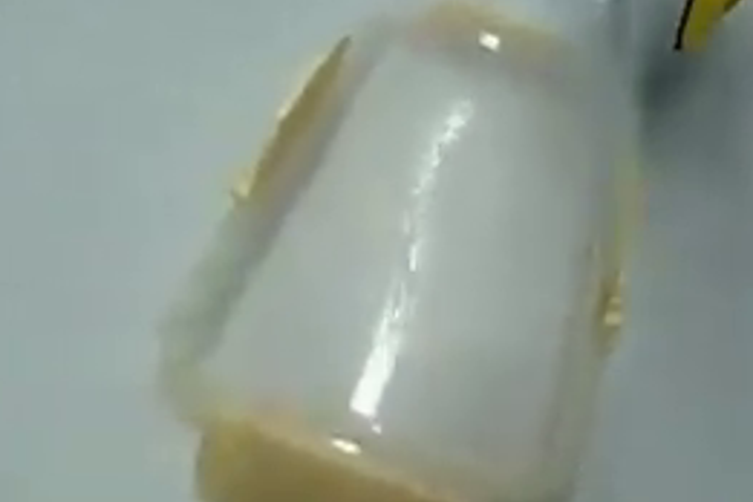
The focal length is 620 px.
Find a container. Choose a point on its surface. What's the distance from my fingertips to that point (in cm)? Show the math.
Where the fingertips would meet: pixel (365, 486), depth ≈ 12.4 cm
Container: pixel (390, 327), depth ≈ 16.3 cm
Forward = object depth − fingertip depth = 16.3 − 12.4 = 3.9 cm
Right of the fingertips ≈ 0.6 cm
Down from the fingertips ≈ -3.0 cm
Distance = √(forward² + right² + down²) = √(3.9² + 0.6² + (-3.0)²) = 5.0 cm
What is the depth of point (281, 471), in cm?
13.8
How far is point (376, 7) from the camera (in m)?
0.253
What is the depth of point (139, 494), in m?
0.131
